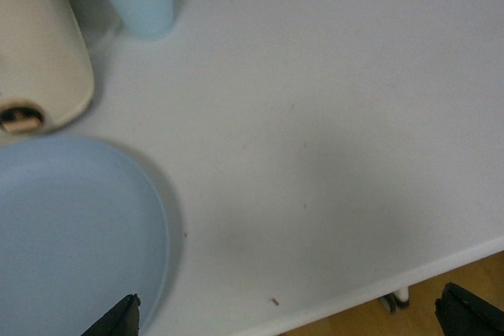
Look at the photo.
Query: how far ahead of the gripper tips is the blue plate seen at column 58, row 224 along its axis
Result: 189 mm
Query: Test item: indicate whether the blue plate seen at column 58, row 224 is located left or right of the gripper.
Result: Left
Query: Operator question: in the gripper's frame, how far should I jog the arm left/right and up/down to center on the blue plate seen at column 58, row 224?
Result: Left 167 mm, down 93 mm
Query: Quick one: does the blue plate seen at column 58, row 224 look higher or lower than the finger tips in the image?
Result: Higher
